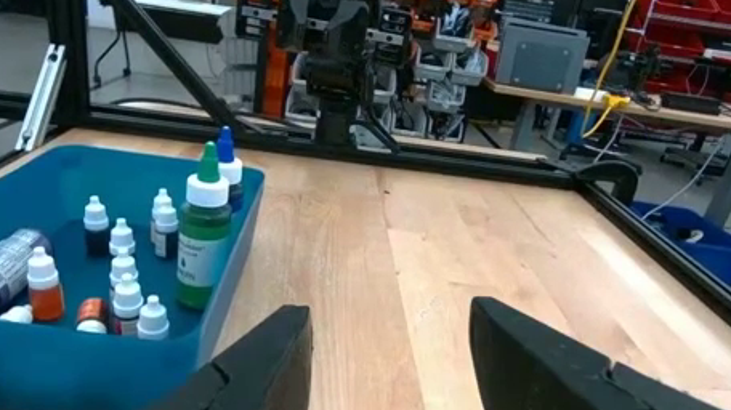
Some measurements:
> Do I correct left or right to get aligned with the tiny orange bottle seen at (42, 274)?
left
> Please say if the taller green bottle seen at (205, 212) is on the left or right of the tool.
left
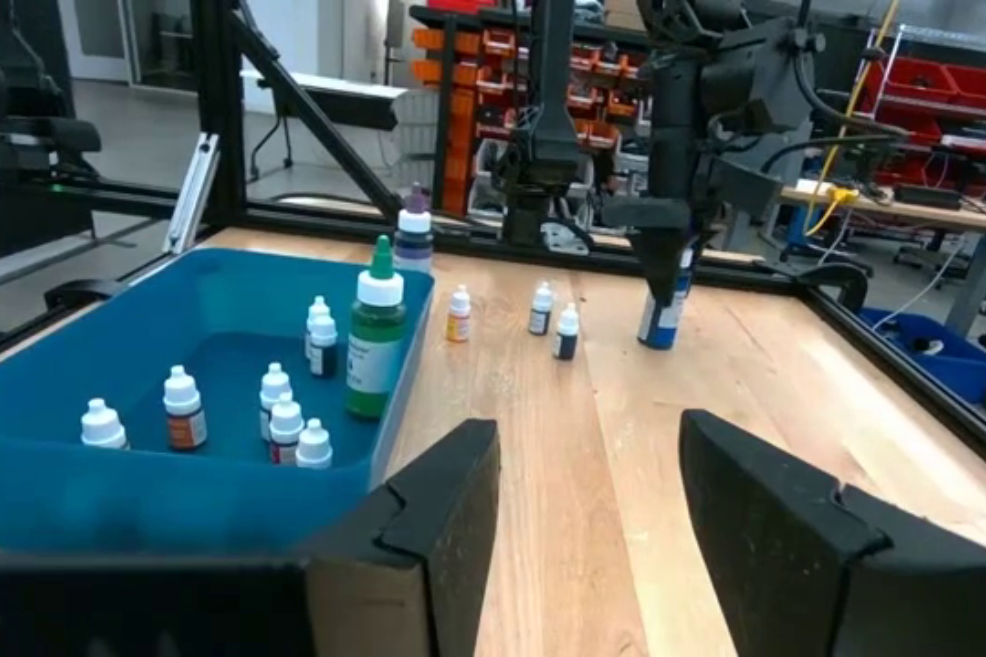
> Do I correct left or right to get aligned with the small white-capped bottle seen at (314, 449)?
left
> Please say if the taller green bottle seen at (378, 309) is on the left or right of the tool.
left
